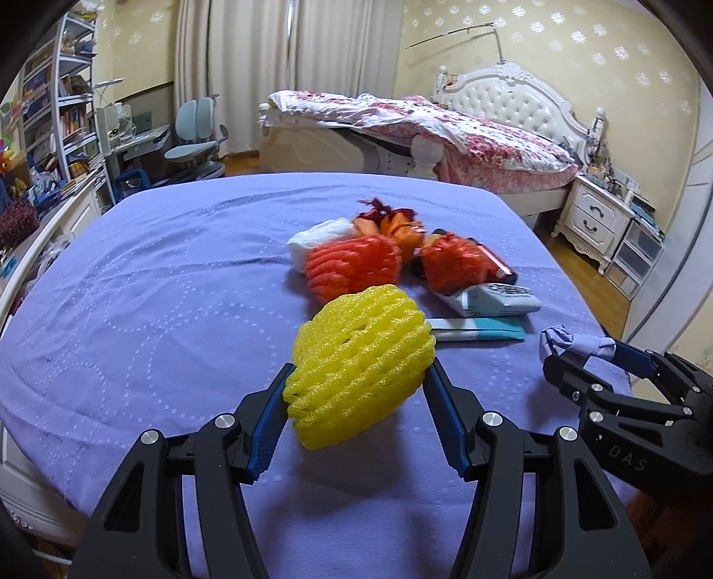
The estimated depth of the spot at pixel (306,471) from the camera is twelve centimetres.
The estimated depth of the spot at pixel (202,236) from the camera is twenty-eight centimetres.
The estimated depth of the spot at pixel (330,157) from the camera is one hundred ten centimetres.
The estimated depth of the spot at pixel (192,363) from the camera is sixteen centimetres.
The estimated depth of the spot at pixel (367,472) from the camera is thirteen centimetres.
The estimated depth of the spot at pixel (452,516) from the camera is eleven centimetres.
